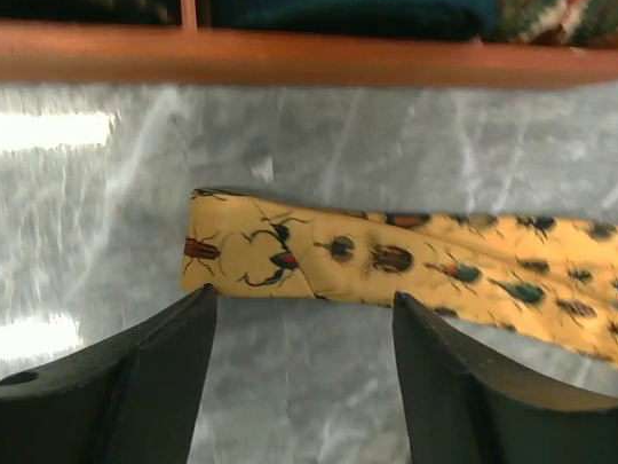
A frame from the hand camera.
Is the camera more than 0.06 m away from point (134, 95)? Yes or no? Yes
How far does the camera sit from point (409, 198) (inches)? It's about 7.6 in away.
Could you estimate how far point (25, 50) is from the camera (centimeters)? About 10.4 cm from the camera.
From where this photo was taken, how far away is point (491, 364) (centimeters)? About 8.4 cm.
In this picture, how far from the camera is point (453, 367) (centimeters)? 8.4 cm.
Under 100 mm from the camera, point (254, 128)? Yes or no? No
